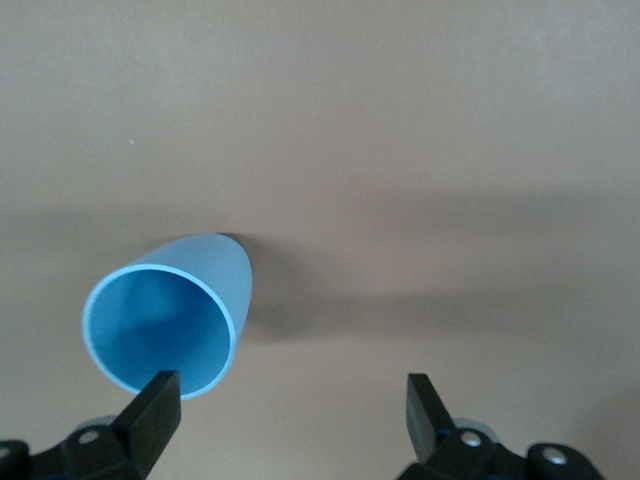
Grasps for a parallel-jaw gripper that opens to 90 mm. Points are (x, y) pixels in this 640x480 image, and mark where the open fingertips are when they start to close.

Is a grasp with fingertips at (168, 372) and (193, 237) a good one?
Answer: Yes

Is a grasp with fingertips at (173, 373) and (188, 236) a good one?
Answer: Yes

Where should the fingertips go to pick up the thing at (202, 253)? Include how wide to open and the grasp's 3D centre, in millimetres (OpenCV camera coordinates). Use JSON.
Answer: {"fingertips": [[115, 261], [243, 354]], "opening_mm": 90, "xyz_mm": [-82, 40, 224]}

